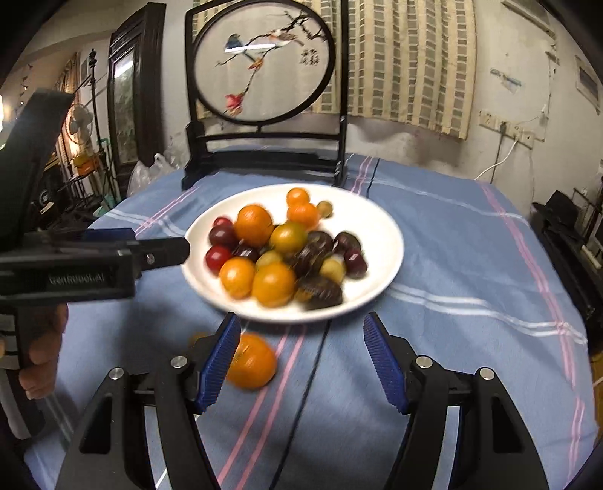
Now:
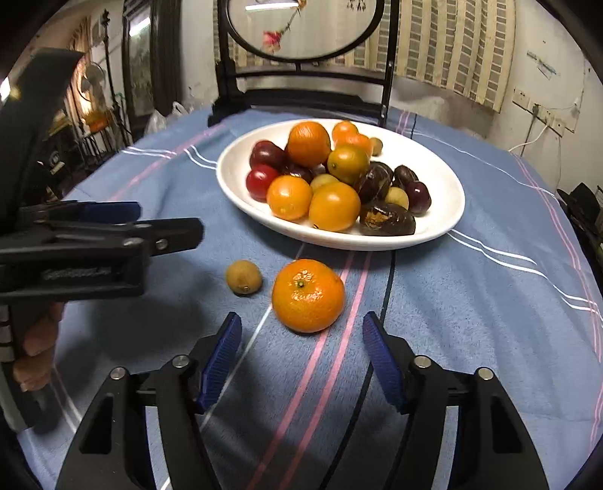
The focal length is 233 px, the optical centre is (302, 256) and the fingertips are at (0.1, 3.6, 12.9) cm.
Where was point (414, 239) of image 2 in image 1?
[345, 308]
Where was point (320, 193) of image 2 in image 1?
[259, 275]
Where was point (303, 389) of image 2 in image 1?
[247, 430]
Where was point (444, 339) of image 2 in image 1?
[369, 393]
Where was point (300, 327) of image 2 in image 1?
[242, 386]
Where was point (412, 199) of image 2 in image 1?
[349, 265]
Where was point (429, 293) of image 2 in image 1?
[359, 352]
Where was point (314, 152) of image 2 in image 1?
[256, 235]
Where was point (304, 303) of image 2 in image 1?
[243, 369]
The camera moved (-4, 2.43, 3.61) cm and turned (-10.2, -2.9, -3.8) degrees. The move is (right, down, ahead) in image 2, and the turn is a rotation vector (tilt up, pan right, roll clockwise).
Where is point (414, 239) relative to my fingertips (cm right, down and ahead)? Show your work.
Same point in image 1: (345, 308)
Lens distortion: too large to triangulate
Depth by eye ≈ 13.6 cm
Right of the camera ≈ 7.2 cm
Down from the camera ≈ -1.1 cm
From the fingertips = (right, down, depth) - fingertips = (7.2, -1.1, 13.6) - (0.1, 3.6, 12.9) = (7.1, -4.7, 0.7) cm
Between the fingers? no
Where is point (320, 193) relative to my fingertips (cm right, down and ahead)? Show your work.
Same point in image 1: (259, 275)
Lens distortion: small
Without the rotation = (259, 275) rotated by (10.2, 2.9, 3.8) degrees = (271, 231)
Shift in x = 271 - 320 = -49 px
Pixels from centre = 271 - 302 = -31 px
Depth = (focal length · move right - pixels from centre · move ahead) / shift = (233 · (-4) - (-31) · 3.61) / (-49) = (-932 - (-111.91)) / (-49) = -820.09 / (-49) = 16.7 cm
Right of the camera ≈ 1.3 cm
Down from the camera ≈ -4.7 cm
From the fingertips = (right, down, depth) - fingertips = (1.3, -4.7, 16.7) - (0.1, 3.6, 12.9) = (1.2, -8.3, 3.8) cm
Between the fingers? no
